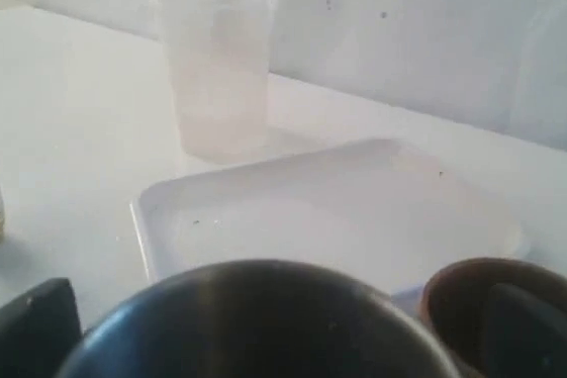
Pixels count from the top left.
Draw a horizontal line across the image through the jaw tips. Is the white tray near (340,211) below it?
no
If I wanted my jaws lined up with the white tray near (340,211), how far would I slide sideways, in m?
right by 0.049
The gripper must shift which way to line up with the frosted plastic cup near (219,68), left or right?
left
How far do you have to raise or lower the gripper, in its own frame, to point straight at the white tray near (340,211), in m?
down by 0.065
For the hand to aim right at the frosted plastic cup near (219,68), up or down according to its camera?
up
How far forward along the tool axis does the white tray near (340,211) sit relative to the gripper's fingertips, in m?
0.243
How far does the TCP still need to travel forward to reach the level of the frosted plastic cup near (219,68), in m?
0.335
